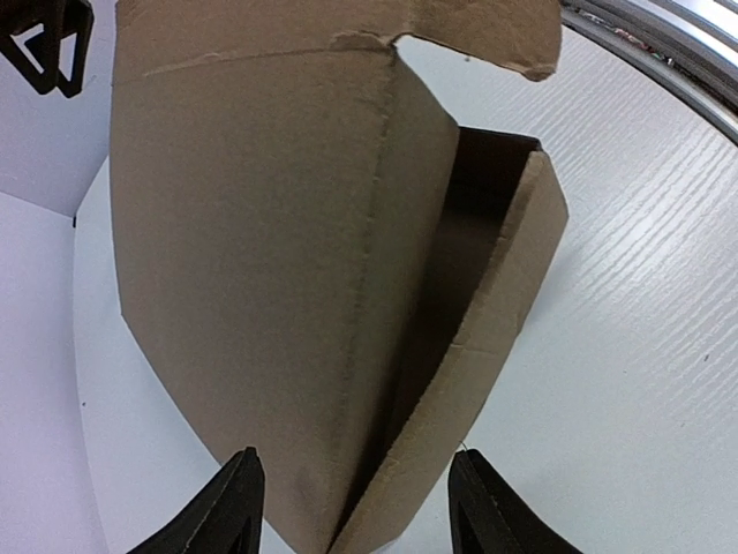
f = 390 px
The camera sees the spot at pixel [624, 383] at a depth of 5.5 in.
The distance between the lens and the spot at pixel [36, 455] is 14.8 in.
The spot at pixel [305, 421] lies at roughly 4.1 in from the camera.
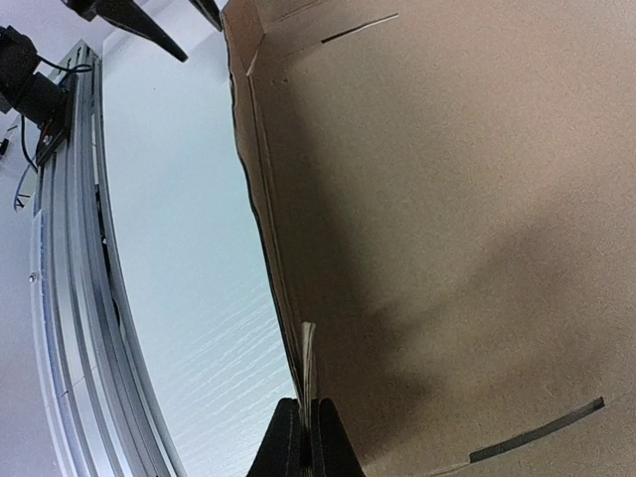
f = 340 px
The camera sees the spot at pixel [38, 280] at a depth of 9.5 in.
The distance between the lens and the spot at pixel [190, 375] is 6.6 in.
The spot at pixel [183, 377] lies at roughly 6.7 in from the camera.
